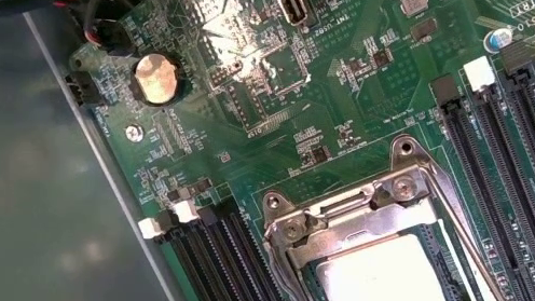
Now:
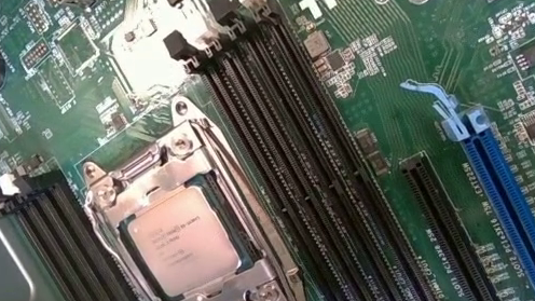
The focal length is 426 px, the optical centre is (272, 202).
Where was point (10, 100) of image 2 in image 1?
[183, 117]
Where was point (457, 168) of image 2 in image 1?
out of view
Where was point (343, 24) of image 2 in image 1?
out of view
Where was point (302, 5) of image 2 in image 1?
out of view
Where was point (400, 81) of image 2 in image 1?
out of view
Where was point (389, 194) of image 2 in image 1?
out of view
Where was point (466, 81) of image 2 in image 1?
out of view
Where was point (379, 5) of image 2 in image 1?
out of view
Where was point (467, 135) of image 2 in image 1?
out of view
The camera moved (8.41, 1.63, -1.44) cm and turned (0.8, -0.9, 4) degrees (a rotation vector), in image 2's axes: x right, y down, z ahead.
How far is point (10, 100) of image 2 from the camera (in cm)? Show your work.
Same point in image 1: (183, 117)
Lens distortion: small
Without the rotation = (183, 117) rotated by (-0.8, 0.9, -4) degrees = (185, 130)
Parallax in x = 185 − 10 = 175 px
Pixels from centre = 185 − 272 = -87 px
Depth = (focal length × move right − pixels from centre × move ahead) / parallax = (426 × 8.41 − (-87) × (-1.44)) / 175 = (3582.66 − 125.28) / 175 = 3457.38 / 175 = 19.8 cm
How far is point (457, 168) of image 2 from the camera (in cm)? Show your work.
Same point in image 1: out of view, so can't triangulate
Estimated depth ≈ 14.1 cm
